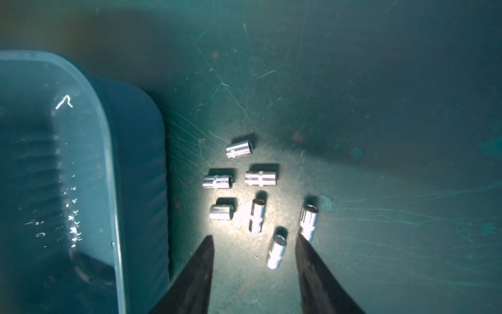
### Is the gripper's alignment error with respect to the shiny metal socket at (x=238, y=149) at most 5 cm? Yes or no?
yes

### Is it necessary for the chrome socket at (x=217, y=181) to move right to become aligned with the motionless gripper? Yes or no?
yes

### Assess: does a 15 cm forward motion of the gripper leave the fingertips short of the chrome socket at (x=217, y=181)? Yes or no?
no

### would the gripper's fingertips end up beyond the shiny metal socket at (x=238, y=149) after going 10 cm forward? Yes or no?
yes

